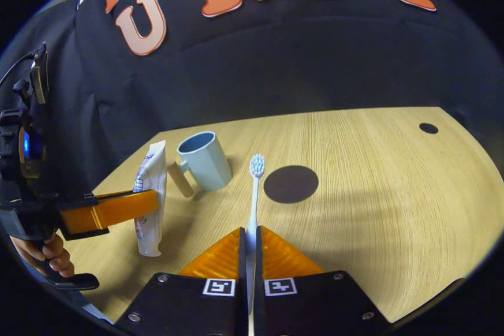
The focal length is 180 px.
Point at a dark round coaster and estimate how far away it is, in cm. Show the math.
Location: (291, 183)
Endpoints: (264, 191), (317, 178)
Span in the image = sqrt((317 - 264)^2 + (191 - 178)^2) = 55 px
Actual span ≈ 9.5 cm
Distance = focal length * actual span / span in the image = 180 * 9.5 / 55 = 31.1 cm
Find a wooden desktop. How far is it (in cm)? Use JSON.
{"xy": [396, 180], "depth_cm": 22.6}
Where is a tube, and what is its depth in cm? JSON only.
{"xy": [150, 235], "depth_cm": 19.1}
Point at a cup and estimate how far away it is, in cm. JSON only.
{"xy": [204, 161], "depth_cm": 29.8}
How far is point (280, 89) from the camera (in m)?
0.489
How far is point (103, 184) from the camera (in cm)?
50.2
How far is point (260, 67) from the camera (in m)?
0.453
